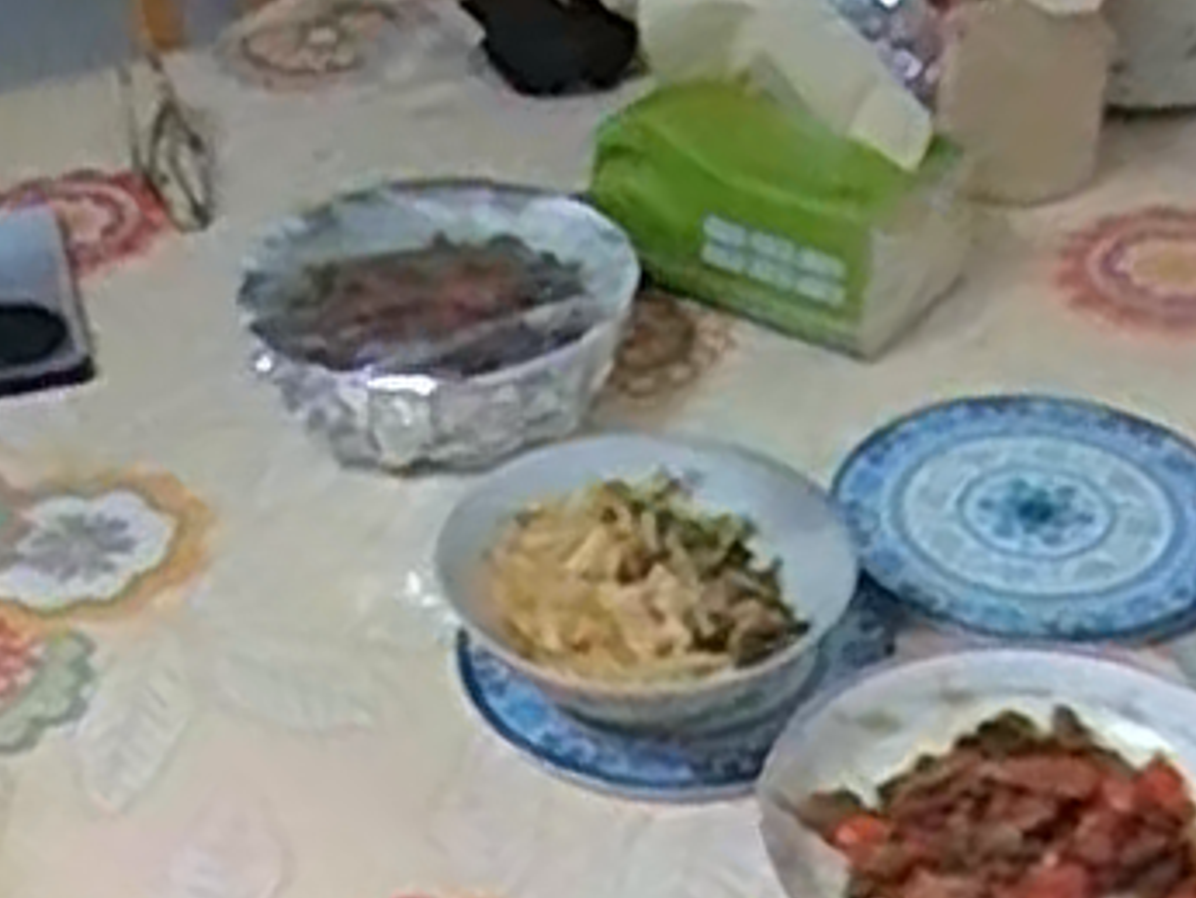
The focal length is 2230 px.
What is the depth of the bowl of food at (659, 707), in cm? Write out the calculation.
Opposite edges: (436, 576), (858, 576)
True size ≈ 16.0 cm
Size in the image = 858 − 436 = 422 px
Depth = focal length × true size ÷ size in the image = 2230 × 16.0 ÷ 422 = 84.5 cm
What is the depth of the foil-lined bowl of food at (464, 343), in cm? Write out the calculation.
Opposite edges: (238, 300), (634, 300)
True size ≈ 18.0 cm
Size in the image = 634 − 238 = 396 px
Depth = focal length × true size ÷ size in the image = 2230 × 18.0 ÷ 396 = 101.4 cm
